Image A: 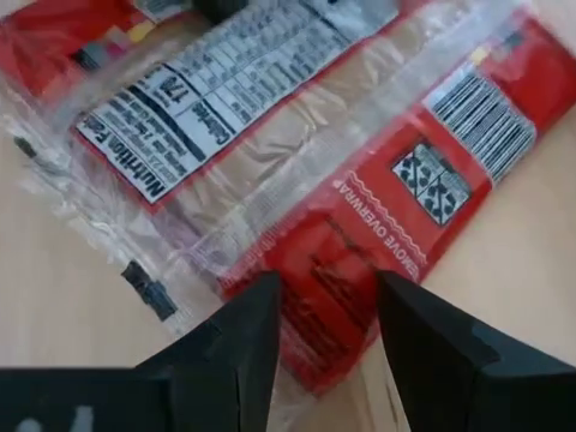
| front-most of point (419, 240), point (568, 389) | Point (568, 389) |
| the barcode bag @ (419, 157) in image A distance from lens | 13.0 centimetres |
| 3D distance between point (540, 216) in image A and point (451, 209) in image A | 3.4 centimetres |
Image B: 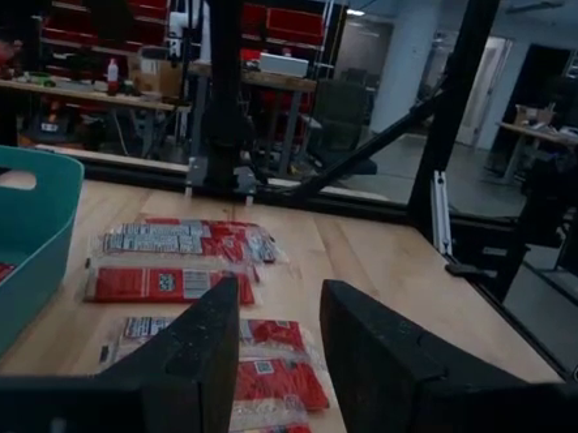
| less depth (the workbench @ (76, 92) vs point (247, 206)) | Point (247, 206) |
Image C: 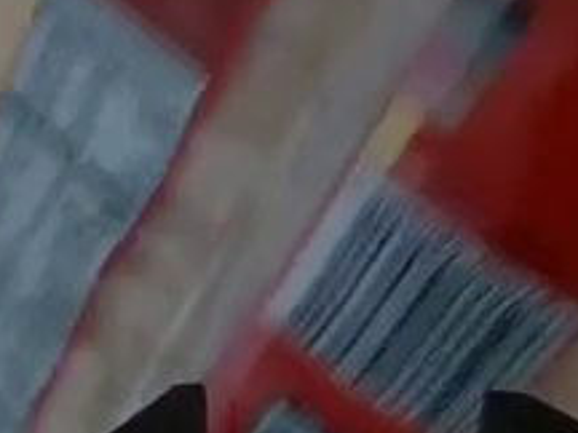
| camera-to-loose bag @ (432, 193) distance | 12.1 centimetres |
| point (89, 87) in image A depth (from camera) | 13.0 centimetres |
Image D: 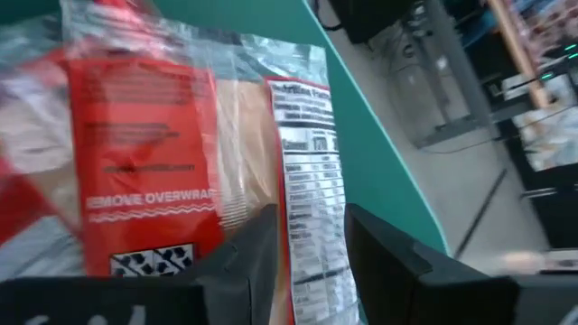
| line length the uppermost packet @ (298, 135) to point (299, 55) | 4.1 centimetres |
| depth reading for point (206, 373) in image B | 6.3 centimetres |
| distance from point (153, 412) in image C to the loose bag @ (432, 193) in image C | 5.0 centimetres |
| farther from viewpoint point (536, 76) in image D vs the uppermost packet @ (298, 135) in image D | Point (536, 76) in image D |
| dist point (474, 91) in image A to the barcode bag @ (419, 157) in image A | 3.6 centimetres |
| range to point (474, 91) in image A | 13.9 centimetres |
